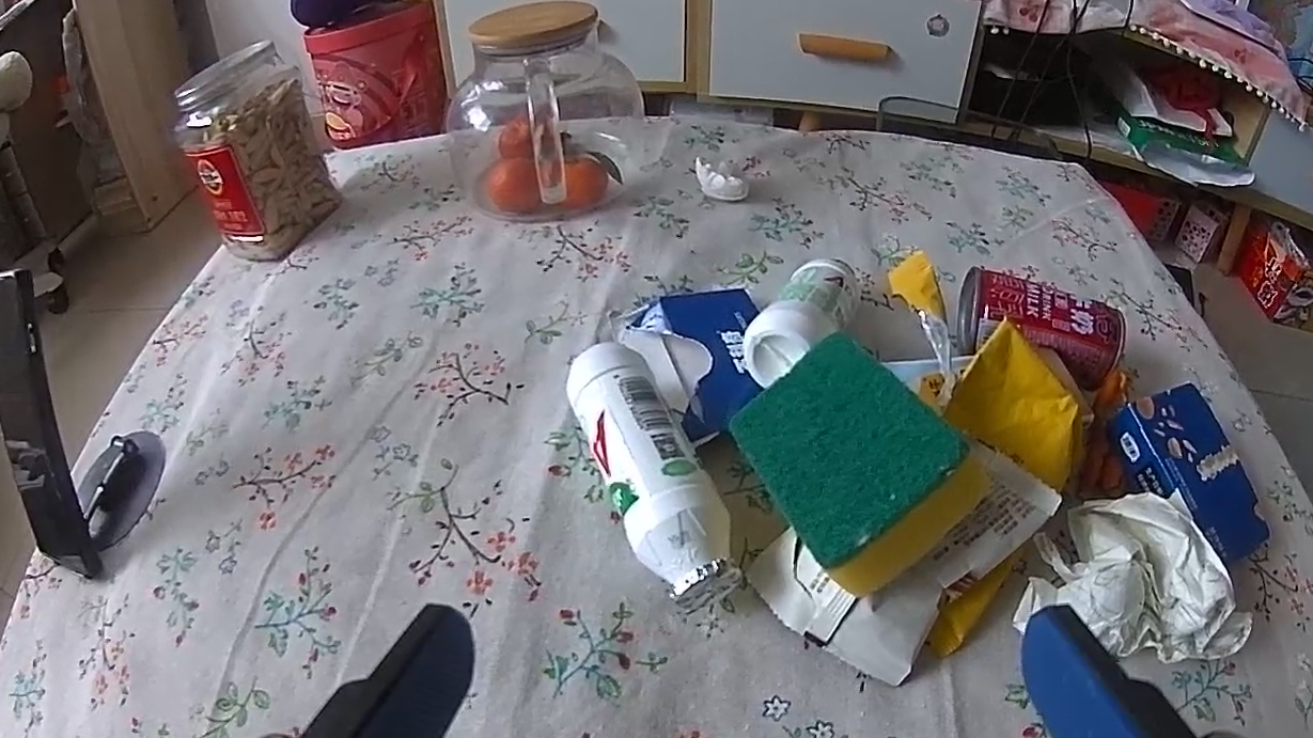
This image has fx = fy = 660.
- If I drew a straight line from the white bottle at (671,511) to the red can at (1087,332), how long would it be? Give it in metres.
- 0.223 meters
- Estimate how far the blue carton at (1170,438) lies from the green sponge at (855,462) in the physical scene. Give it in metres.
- The distance is about 0.171 meters.
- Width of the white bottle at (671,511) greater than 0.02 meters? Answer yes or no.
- yes
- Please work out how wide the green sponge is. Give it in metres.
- The green sponge: about 0.058 meters.
